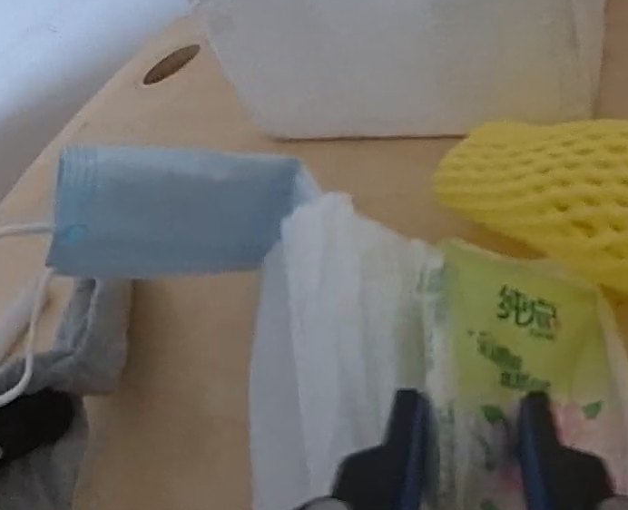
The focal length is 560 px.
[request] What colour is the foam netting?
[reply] The foam netting is yellow.
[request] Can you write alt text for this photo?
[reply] A gripper hovers over assorted household items on a light wooden surface.
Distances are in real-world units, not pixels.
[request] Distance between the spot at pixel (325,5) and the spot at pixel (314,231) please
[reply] Estimated: 9.6 centimetres.
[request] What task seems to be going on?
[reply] Possibly picking up items from a table
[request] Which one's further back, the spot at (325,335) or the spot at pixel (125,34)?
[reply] The spot at pixel (125,34) is the farther one.
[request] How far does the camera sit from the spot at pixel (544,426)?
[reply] About 9.5 centimetres from the camera.
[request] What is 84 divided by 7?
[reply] Twelve
